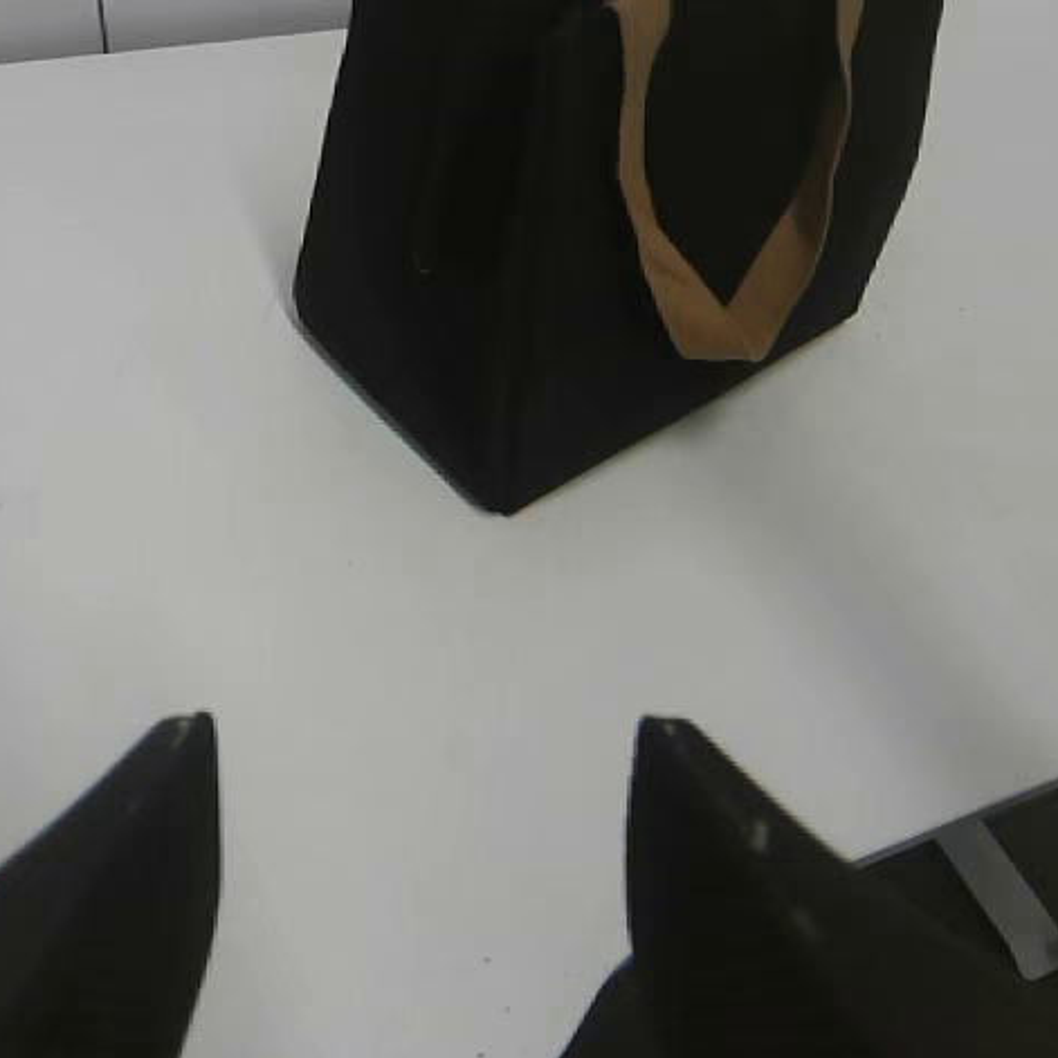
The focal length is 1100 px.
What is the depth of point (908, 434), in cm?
50.3
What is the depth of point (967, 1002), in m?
0.070
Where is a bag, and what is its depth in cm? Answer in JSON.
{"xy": [582, 248], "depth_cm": 39.4}
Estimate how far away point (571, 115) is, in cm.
35.8
